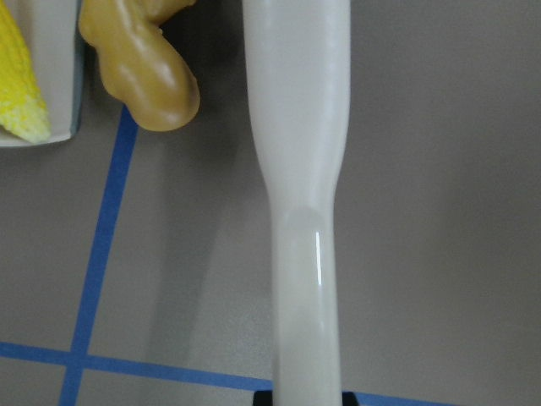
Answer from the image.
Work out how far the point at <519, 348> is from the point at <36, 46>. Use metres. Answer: 0.367 metres.
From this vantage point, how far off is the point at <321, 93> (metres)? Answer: 0.130 metres.
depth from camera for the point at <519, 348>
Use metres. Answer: 0.292 metres.
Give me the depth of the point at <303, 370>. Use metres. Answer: 0.125 metres.
